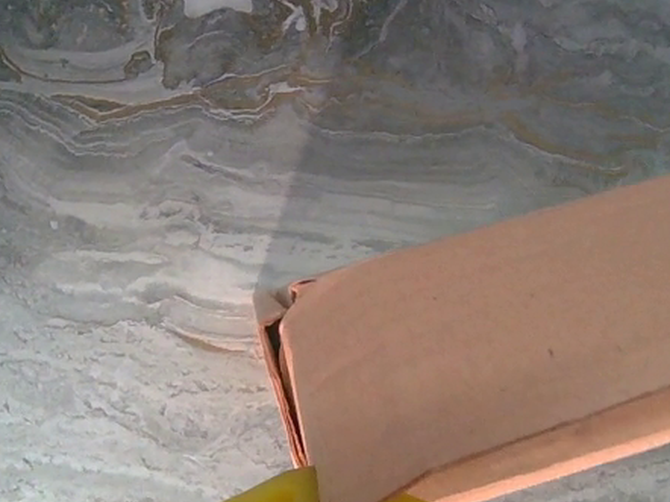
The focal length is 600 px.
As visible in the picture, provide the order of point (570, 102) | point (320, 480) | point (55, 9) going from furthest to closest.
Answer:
point (570, 102) → point (55, 9) → point (320, 480)

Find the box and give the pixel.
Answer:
(532, 360)

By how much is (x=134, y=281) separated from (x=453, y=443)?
0.443 ft

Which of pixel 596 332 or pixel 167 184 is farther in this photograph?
pixel 167 184

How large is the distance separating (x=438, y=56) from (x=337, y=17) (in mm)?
37

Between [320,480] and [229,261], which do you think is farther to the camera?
[229,261]

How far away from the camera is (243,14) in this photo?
0.19 metres

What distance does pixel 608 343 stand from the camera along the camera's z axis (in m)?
0.09

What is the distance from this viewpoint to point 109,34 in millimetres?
185

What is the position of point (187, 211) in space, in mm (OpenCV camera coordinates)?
(-47, -13, 190)

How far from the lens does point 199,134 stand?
0.19m

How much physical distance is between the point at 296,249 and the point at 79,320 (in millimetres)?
72

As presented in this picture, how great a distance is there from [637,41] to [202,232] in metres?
0.17

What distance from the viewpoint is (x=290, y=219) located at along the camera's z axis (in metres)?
0.20

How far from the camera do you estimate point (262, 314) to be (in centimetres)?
19.4

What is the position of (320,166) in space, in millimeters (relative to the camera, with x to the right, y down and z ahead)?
(-5, -28, 199)

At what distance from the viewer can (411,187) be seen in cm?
20.5

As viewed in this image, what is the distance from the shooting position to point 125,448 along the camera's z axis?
0.18 meters
